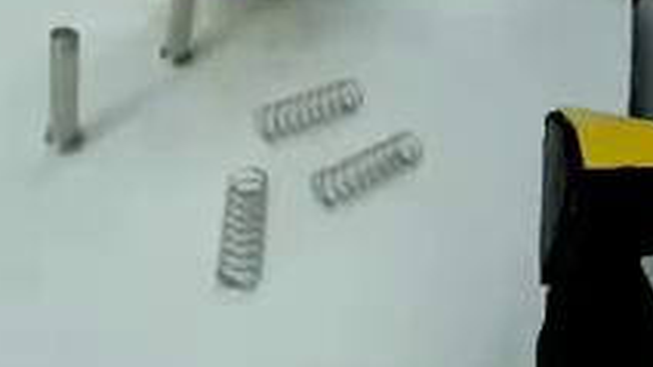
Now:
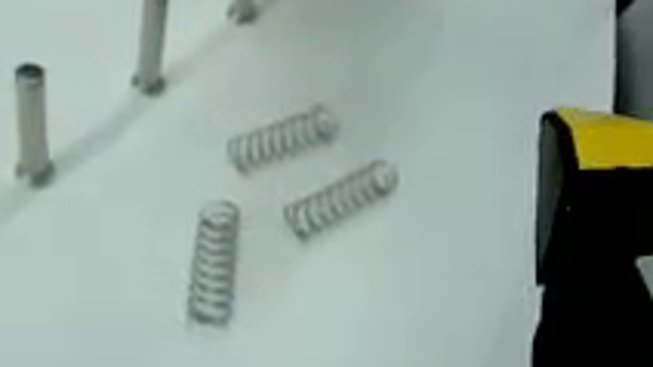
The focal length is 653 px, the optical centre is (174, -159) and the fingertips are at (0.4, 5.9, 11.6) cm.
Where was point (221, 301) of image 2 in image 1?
[249, 266]
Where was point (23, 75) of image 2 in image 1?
[57, 38]
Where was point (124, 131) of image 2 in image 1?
[153, 100]
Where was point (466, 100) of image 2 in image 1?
[483, 82]
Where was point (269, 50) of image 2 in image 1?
[295, 23]
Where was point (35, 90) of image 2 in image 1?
[69, 55]
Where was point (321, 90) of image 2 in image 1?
[347, 63]
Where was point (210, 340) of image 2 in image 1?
[236, 306]
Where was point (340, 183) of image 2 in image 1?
[366, 153]
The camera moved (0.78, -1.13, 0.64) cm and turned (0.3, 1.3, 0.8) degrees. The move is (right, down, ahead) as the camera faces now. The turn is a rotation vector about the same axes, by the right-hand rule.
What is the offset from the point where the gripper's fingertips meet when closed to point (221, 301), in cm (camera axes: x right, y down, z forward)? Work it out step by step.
Match in image 1: (249, 266)
Lens distortion: too large to triangulate
Depth: about 19.5 cm
Right of the camera: about 1.7 cm
Down from the camera: about 16.8 cm
Offset = (right, down, depth) - fingertips = (1.7, 16.8, 19.5) - (0.4, 5.9, 11.6) = (1.3, 10.9, 7.9) cm
Between the fingers? no
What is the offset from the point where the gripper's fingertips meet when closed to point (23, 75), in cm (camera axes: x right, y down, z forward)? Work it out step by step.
Match in image 1: (57, 38)
Lens distortion: too large to triangulate
Depth: about 22.9 cm
Right of the camera: about -5.7 cm
Down from the camera: about 8.8 cm
Offset = (right, down, depth) - fingertips = (-5.7, 8.8, 22.9) - (0.4, 5.9, 11.6) = (-6.1, 2.9, 11.3) cm
Between the fingers? no
